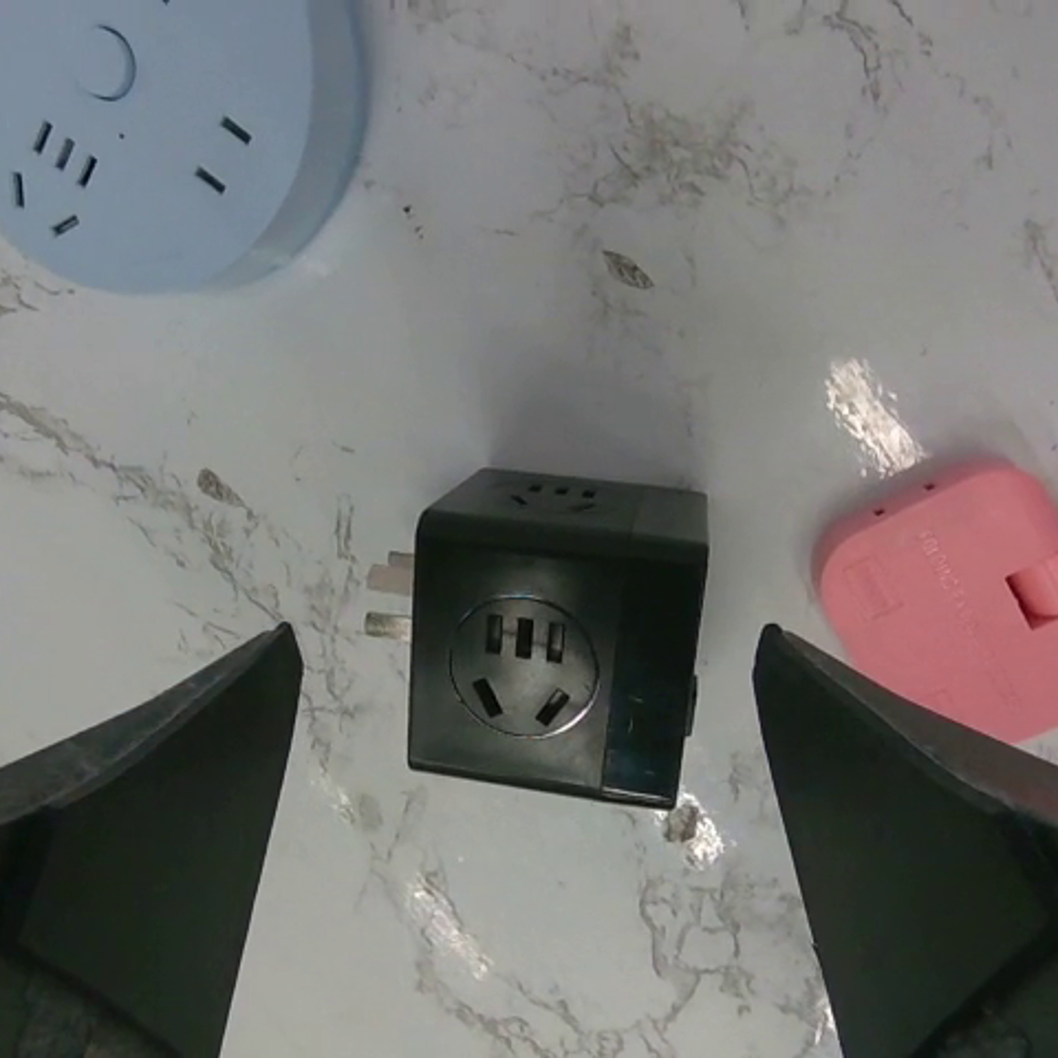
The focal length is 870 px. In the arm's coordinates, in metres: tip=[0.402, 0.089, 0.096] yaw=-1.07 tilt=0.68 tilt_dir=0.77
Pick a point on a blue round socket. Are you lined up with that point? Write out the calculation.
Blue round socket: pixel (133, 133)
Spot straight below the gripper: (551, 610)
Gap right in the image ~ -0.101 m
Gap up in the image ~ 0.100 m
Image right, in the arm's axes = (cos(yaw), sin(yaw)) = (cos(-1.07), sin(-1.07)) = (0.480, -0.877)
Image up, in the arm's axes = (-sin(yaw), cos(yaw)) = (0.877, 0.480)
Move = gap right * image right + gap up * image up = -0.101 * (0.480, -0.877) + 0.100 * (0.877, 0.480) = (0.039, 0.137) m
Goal = tip + move = (0.402, 0.089) + (0.039, 0.137) = (0.441, 0.226) m
Distance to move = sqrt(0.039**2 + 0.137**2) = 0.142 m
Lined up (within 0.02 m)? 0.142 >= 0.02, so no
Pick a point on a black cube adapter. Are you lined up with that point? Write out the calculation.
Black cube adapter: pixel (558, 633)
Spot straight below the gripper: (551, 610)
Gap right in the image ~ 0.002 m
Gap up in the image ~ -0.005 m
Image right, in the arm's axes = (cos(yaw), sin(yaw)) = (cos(-1.07), sin(-1.07)) = (0.480, -0.877)
Image up, in the arm's axes = (-sin(yaw), cos(yaw)) = (0.877, 0.480)
Move = gap right * image right + gap up * image up = 0.002 * (0.480, -0.877) + (-0.005) * (0.877, 0.480) = (-0.003, -0.004) m
Goal = tip + move = (0.402, 0.089) + (-0.003, -0.004) = (0.399, 0.085) m
Distance to move = sqrt((-0.003)**2 + (-0.004)**2) = 0.005 m
Lined up (within 0.02 m)? 0.005 < 0.02, so yes
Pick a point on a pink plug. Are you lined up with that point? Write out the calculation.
Pink plug: pixel (970, 596)
Spot straight below the gripper: (551, 610)
Gap right in the image ~ 0.089 m
Gap up in the image ~ -0.006 m
Image right, in the arm's axes = (cos(yaw), sin(yaw)) = (cos(-1.07), sin(-1.07)) = (0.480, -0.877)
Image up, in the arm's axes = (-sin(yaw), cos(yaw)) = (0.877, 0.480)
Move = gap right * image right + gap up * image up = 0.089 * (0.480, -0.877) + (-0.006) * (0.877, 0.480) = (0.037, -0.081) m
Goal = tip + move = (0.402, 0.089) + (0.037, -0.081) = (0.439, 0.008) m
Distance to move = sqrt(0.037**2 + (-0.081)**2) = 0.089 m
Lined up (within 0.02 m)? 0.089 >= 0.02, so no
